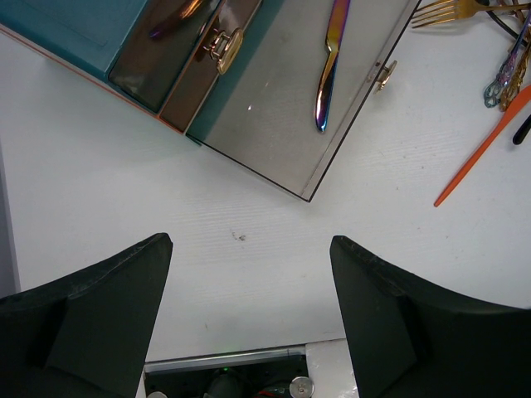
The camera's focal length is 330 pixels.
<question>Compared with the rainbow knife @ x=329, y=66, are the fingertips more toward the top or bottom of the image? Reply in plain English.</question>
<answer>The fingertips are closer to the bottom edge than the rainbow knife @ x=329, y=66.</answer>
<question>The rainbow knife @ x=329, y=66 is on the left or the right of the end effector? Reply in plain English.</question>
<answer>Relative to the gripper, the rainbow knife @ x=329, y=66 is on the right.</answer>
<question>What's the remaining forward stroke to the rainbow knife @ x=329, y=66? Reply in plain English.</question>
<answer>Moving straight along its axis, the tool tip reaches the level of the rainbow knife @ x=329, y=66 after 0.289 meters.</answer>
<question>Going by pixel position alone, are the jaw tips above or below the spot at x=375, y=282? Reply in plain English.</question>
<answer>The jaw tips appear above the spot at x=375, y=282 in the picture.</answer>
